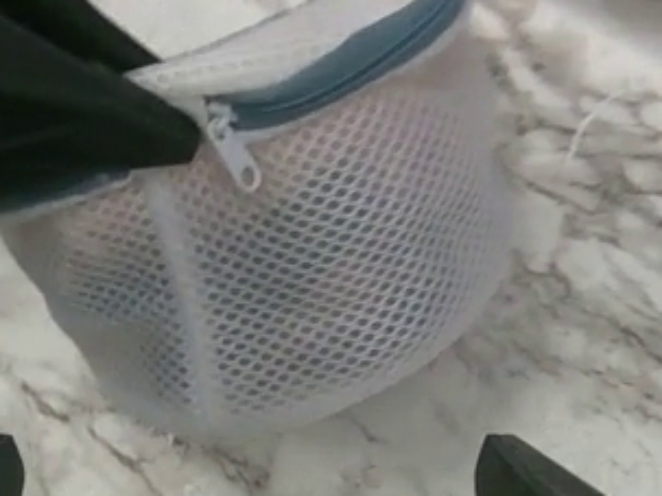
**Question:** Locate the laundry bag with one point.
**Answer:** (x=293, y=230)

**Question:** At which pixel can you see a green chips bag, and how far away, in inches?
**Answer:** no green chips bag in this image

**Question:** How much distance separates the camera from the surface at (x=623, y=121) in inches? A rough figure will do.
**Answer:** 15

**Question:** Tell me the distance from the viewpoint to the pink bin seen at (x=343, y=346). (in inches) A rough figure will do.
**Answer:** pink bin not found

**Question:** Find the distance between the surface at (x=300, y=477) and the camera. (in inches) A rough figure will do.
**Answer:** 14

